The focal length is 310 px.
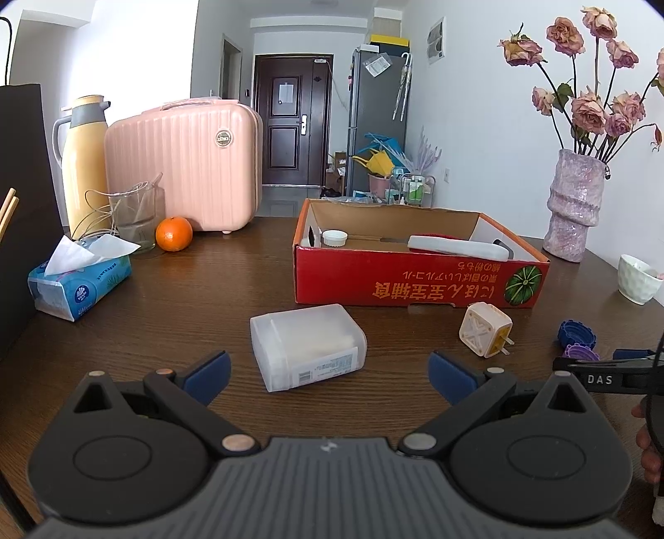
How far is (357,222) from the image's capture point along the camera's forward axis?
544 mm

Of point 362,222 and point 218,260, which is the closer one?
point 218,260

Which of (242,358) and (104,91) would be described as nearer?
(242,358)

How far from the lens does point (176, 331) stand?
0.295 meters

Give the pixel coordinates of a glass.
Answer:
(135, 216)

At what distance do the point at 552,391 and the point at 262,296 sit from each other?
1.092ft

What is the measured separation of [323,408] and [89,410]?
0.184m

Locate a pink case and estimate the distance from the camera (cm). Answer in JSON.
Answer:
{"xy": [183, 166], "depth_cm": 47.4}

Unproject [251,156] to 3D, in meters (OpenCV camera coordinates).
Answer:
(-0.135, -0.207, 0.494)

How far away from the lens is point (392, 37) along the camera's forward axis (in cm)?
247.5

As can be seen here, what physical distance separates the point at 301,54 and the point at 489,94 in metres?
3.733

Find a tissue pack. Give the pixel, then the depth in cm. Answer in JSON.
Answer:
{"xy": [79, 282], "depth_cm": 28.2}

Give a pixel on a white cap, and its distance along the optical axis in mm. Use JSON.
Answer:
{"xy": [334, 237], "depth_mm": 517}

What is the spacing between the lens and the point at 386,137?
259.8 centimetres

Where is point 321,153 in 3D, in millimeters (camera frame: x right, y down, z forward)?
(-144, -1897, 4541)

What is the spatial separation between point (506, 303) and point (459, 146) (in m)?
1.605

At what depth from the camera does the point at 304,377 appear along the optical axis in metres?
0.226

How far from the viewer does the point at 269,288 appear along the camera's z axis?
38.6 centimetres

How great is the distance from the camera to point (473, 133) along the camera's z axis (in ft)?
4.736

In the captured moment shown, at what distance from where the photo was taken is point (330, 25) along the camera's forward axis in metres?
3.362

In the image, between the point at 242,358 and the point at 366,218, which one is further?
the point at 366,218

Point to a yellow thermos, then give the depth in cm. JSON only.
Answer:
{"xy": [81, 162], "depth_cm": 45.0}

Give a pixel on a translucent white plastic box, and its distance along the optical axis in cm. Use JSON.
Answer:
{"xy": [307, 346], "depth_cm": 23.1}
